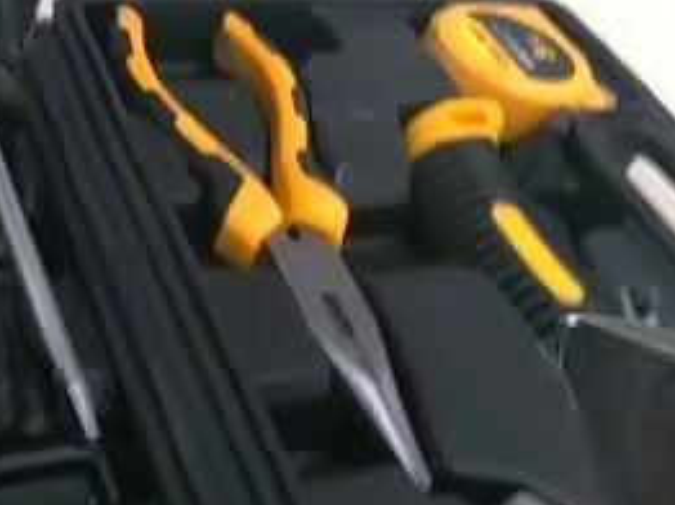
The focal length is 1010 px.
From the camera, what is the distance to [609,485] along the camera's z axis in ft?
0.32

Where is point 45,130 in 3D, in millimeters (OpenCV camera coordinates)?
(-74, -31, 250)

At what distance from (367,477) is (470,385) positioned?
0.124 feet

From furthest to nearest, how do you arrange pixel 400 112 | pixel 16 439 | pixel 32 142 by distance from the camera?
pixel 400 112, pixel 32 142, pixel 16 439

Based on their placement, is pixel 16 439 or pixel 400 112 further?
pixel 400 112

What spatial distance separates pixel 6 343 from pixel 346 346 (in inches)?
2.95

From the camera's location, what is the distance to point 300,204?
0.840 ft

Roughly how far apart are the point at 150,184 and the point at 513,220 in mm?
95

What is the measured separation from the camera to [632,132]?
1.079ft

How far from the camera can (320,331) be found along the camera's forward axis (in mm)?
231

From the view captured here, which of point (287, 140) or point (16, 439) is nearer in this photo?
point (16, 439)

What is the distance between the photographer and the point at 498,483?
0.22m

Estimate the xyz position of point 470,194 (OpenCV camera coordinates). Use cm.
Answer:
(3.4, -1.5, 27.9)

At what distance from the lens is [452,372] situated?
233 millimetres

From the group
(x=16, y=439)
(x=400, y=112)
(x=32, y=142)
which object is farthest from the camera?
(x=400, y=112)

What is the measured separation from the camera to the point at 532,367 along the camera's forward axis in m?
0.24

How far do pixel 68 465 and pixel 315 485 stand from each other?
0.161 ft

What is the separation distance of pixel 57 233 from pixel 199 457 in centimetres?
6.8

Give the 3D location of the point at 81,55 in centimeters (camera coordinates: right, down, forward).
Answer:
(-7.0, -5.5, 27.2)

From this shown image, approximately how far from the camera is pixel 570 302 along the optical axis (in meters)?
0.26

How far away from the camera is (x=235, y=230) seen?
24.5 centimetres

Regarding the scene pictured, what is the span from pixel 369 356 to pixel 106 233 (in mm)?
65

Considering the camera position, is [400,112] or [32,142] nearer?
[32,142]
